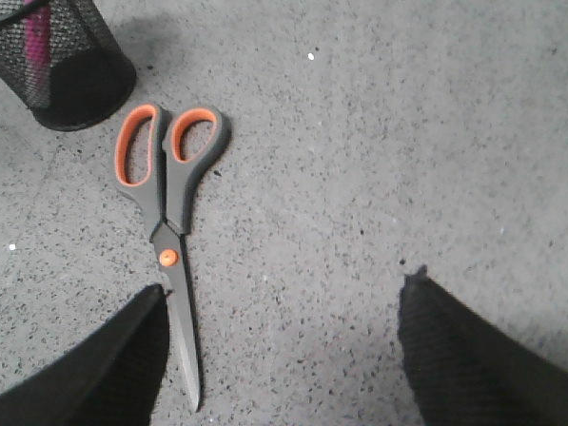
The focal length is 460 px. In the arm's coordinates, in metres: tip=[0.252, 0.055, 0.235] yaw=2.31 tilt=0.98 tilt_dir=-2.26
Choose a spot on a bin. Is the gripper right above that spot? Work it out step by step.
Bin: pixel (75, 75)
Spot straight below the gripper: (345, 402)
Error right in the picture: about -0.159 m
Error up in the picture: about 0.207 m
Picture right, in the arm's axes = (cos(yaw), sin(yaw)) = (cos(2.31), sin(2.31)) = (-0.674, 0.739)
Picture up, in the arm's axes = (-sin(yaw), cos(yaw)) = (-0.739, -0.674)
Move = error right * picture right + error up * picture up = -0.159 * (-0.674, 0.739) + 0.207 * (-0.739, -0.674) = (-0.046, -0.257) m
New position = tip + move = (0.252, 0.055) + (-0.046, -0.257) = (0.206, -0.202) m
Length of the move = sqrt((-0.046)^2 + (-0.257)^2) = 0.261 m
Lined up (within 0.02 m)? 0.261 >= 0.02, so no
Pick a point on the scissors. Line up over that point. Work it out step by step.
Scissors: pixel (165, 208)
Spot straight below the gripper: (345, 402)
Error right in the picture: about -0.097 m
Error up in the picture: about 0.112 m
Picture right, in the arm's axes = (cos(yaw), sin(yaw)) = (cos(2.31), sin(2.31)) = (-0.674, 0.739)
Picture up, in the arm's axes = (-sin(yaw), cos(yaw)) = (-0.739, -0.674)
Move = error right * picture right + error up * picture up = -0.097 * (-0.674, 0.739) + 0.112 * (-0.739, -0.674) = (-0.017, -0.147) m
New position = tip + move = (0.252, 0.055) + (-0.017, -0.147) = (0.235, -0.092) m
Length of the move = sqrt((-0.017)^2 + (-0.147)^2) = 0.148 m
Lined up before the move (within 0.02 m)? 0.148 >= 0.02, so no
